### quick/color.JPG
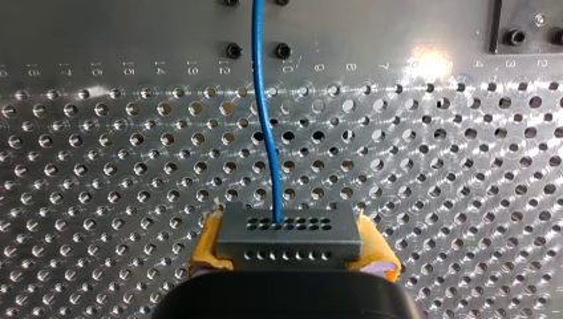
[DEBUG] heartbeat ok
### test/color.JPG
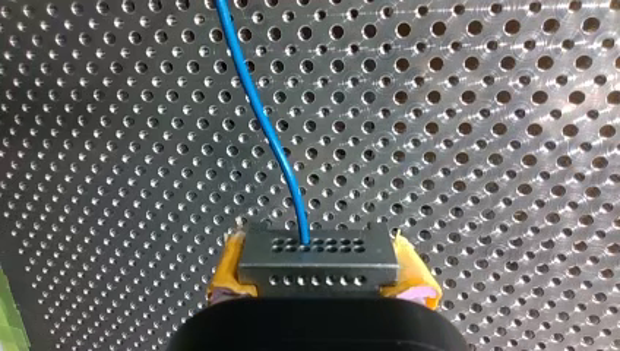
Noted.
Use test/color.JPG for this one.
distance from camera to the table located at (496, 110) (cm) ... 27.0
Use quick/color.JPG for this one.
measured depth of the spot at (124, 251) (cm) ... 29.1
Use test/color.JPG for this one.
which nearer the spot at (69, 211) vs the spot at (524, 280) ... spot at (524, 280)
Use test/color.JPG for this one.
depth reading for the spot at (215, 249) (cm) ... 36.9
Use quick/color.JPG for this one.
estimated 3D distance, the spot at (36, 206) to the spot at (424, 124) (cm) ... 27.0
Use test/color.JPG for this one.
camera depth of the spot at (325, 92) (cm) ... 28.9
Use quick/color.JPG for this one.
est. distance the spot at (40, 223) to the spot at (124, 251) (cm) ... 6.0
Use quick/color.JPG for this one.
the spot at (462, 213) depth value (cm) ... 28.5
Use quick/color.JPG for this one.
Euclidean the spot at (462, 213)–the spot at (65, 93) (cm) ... 27.9
